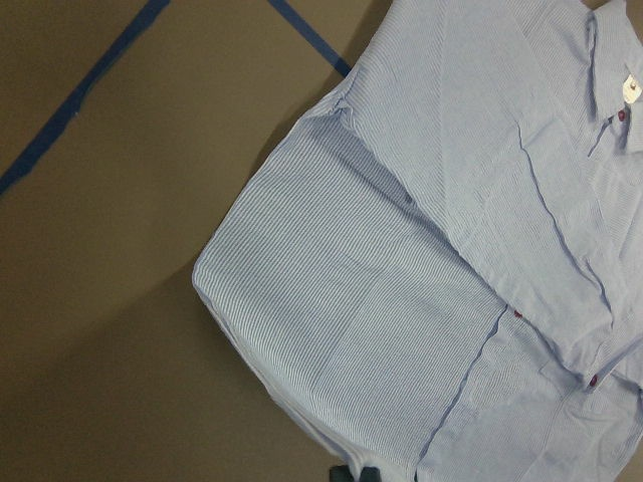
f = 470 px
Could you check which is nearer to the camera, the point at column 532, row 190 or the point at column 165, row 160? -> The point at column 165, row 160.
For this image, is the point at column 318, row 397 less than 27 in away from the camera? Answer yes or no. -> Yes.
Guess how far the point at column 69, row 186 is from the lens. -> 11.1 in.
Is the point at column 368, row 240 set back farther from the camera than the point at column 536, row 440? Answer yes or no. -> No.
